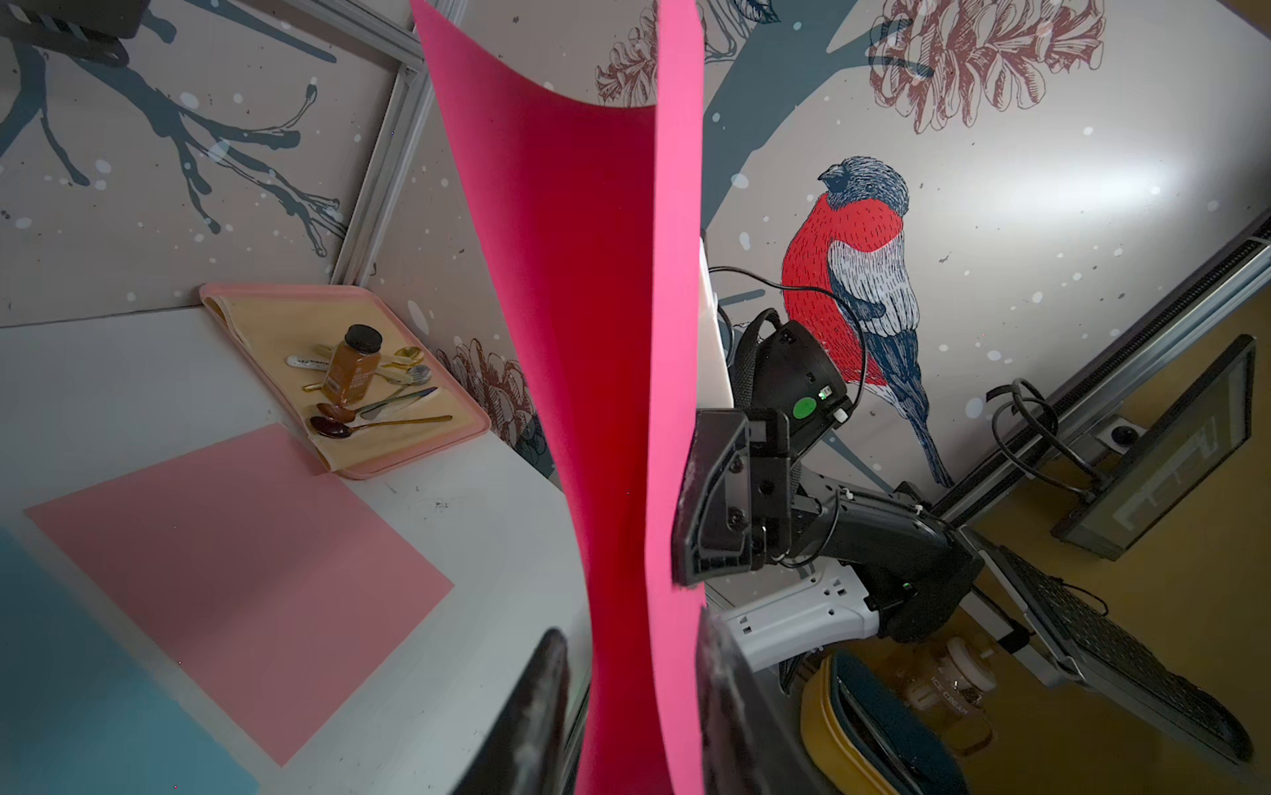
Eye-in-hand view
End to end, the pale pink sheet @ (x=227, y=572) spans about 30 cm.
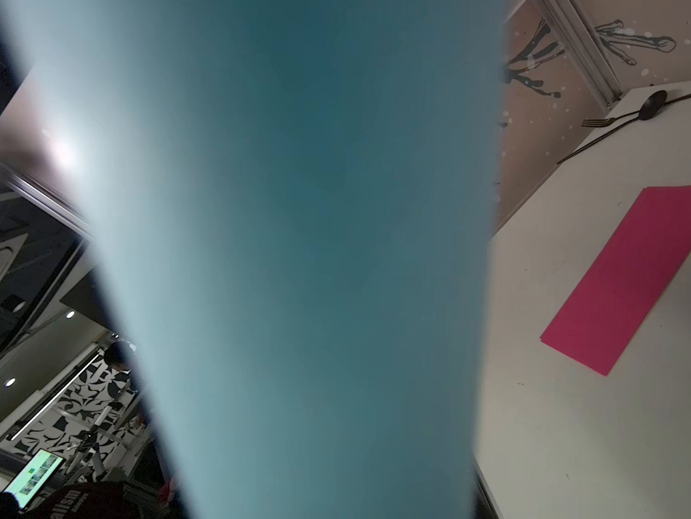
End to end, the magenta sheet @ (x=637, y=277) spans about 30 cm.
